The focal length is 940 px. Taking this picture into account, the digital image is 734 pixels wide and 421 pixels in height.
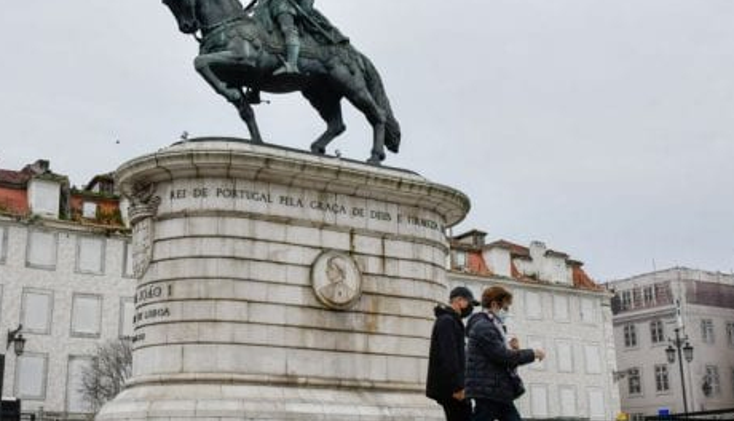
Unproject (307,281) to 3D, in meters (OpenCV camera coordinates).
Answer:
(-0.94, 1.11, 14.76)

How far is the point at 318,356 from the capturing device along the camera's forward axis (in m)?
14.6

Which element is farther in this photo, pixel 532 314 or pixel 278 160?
pixel 532 314

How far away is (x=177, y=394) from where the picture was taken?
13.5 meters

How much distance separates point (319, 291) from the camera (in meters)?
14.7

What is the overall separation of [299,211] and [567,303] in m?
50.3

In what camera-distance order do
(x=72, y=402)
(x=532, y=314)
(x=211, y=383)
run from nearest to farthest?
(x=211, y=383)
(x=72, y=402)
(x=532, y=314)

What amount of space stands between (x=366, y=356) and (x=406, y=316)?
1.10 metres

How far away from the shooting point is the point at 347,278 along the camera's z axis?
15098 millimetres

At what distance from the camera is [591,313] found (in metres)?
64.3

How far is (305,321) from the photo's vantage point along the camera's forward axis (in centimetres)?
1459

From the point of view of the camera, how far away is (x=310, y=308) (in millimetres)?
14679

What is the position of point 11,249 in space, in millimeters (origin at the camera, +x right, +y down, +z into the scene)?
(-16877, 1869, 43849)

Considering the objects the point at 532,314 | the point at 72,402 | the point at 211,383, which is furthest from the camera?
the point at 532,314

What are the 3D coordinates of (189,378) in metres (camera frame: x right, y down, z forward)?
(-2.60, 2.46, 13.69)

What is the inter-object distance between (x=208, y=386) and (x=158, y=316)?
141 cm

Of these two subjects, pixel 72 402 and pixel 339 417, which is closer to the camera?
pixel 339 417

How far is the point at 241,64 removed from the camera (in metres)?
15.5

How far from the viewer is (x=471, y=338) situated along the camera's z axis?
9178 millimetres

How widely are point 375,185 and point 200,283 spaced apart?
3.53 metres

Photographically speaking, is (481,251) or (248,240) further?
(481,251)

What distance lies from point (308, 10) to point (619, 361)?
201ft

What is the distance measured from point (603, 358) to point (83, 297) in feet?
116
